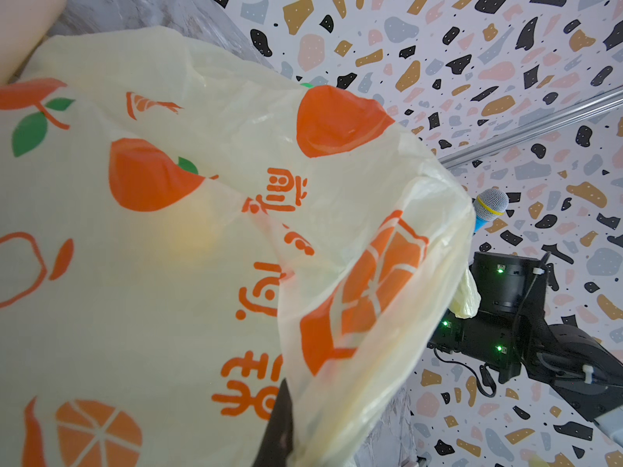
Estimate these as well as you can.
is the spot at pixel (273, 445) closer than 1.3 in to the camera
No.
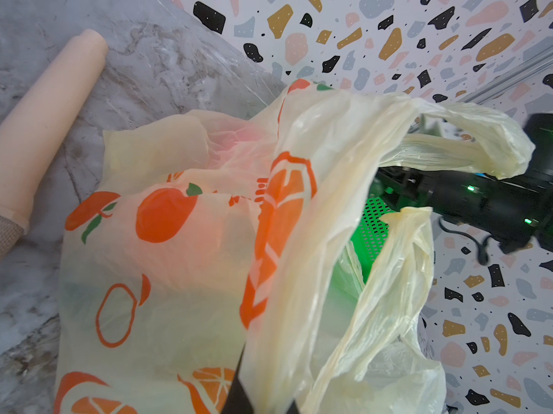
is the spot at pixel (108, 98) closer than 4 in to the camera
No.
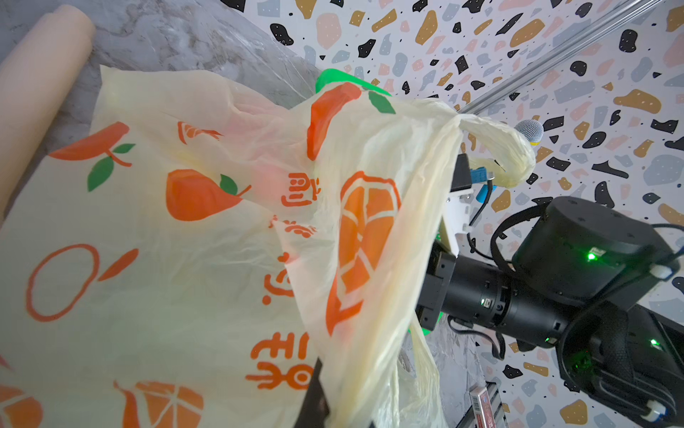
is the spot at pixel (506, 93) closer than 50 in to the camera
Yes.
